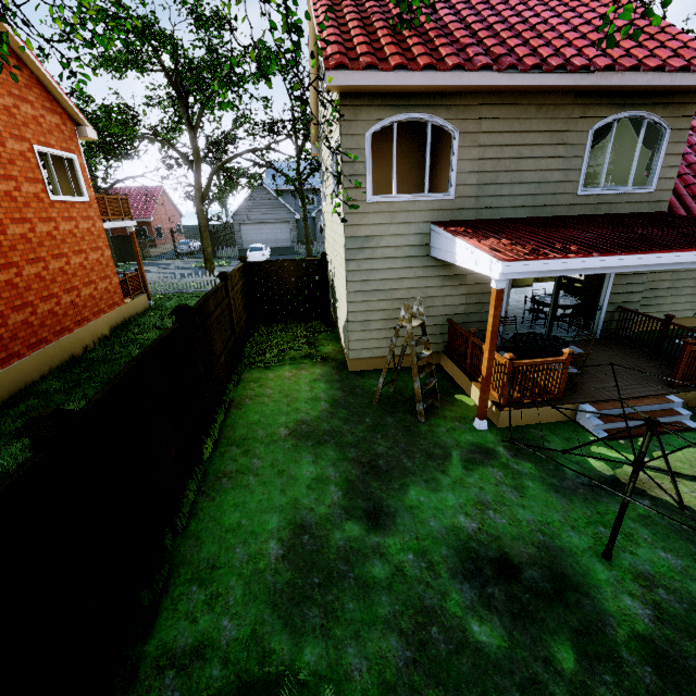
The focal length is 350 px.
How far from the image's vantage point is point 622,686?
3053 mm

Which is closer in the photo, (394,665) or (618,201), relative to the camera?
(394,665)

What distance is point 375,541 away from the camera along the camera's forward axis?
4465mm

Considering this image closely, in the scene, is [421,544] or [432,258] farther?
[432,258]

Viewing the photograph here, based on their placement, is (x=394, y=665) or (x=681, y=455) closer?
(x=394, y=665)

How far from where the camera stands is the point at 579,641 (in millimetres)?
3379

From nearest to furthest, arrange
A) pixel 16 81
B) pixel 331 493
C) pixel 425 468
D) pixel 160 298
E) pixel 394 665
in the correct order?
1. pixel 394 665
2. pixel 331 493
3. pixel 425 468
4. pixel 16 81
5. pixel 160 298

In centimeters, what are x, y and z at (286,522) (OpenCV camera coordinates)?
(-84, 240, 478)

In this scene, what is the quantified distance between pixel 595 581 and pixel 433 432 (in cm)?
308

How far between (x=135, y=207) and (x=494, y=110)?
39.8 meters

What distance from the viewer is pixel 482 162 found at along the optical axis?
7652 millimetres

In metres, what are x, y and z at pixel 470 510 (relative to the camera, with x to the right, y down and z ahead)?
(1.71, 2.27, 4.86)

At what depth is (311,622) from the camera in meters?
3.61

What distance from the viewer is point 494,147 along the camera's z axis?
757 centimetres

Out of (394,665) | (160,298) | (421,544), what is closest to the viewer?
(394,665)

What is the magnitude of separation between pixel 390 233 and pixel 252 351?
536 cm

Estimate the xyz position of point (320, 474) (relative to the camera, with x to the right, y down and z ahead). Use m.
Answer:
(-0.45, 2.04, 5.61)

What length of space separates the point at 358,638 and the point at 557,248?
6.03 m

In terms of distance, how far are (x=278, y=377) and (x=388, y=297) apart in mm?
3436

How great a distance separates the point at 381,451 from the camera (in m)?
6.09

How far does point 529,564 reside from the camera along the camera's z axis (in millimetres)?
4102

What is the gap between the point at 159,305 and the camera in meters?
15.9

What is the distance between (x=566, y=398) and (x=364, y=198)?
582cm
